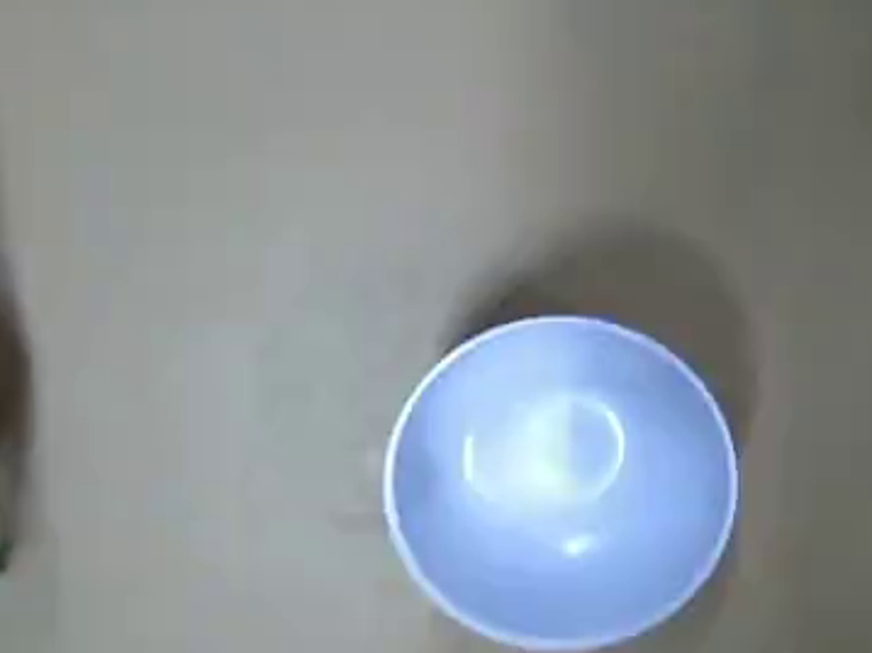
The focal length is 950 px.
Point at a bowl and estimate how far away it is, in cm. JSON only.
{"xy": [563, 464], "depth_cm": 40.6}
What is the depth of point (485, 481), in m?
0.407
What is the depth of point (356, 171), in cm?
37.4
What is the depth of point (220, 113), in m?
0.368
